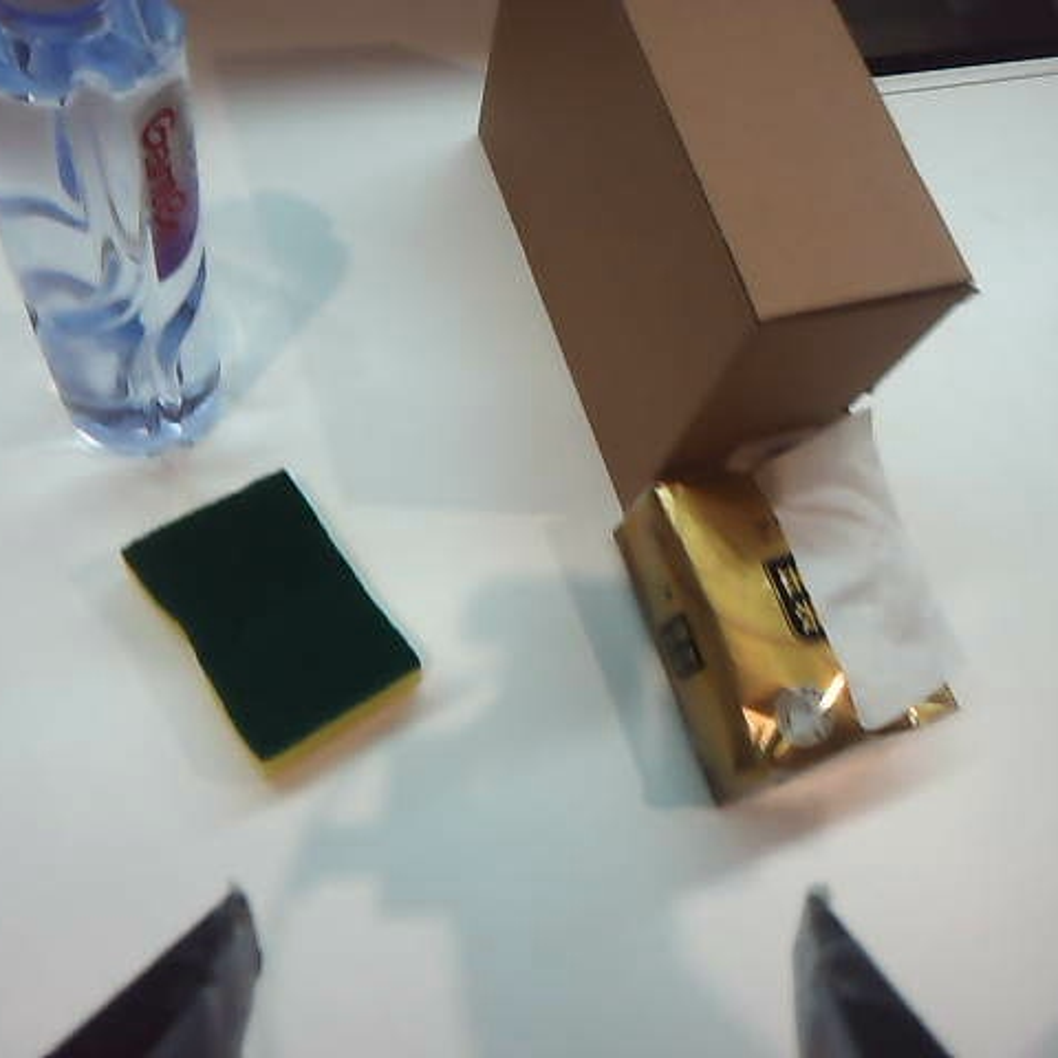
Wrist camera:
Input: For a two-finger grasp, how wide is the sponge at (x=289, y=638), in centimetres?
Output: roughly 6.4 centimetres
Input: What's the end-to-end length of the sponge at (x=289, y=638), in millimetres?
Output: Somewhere around 100 millimetres.
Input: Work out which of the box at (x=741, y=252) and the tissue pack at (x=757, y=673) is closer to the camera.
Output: The box is in front.
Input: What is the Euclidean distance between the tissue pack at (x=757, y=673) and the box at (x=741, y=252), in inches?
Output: Straight line: 6.6 inches.
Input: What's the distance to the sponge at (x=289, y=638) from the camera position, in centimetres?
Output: It's 38.7 centimetres away.
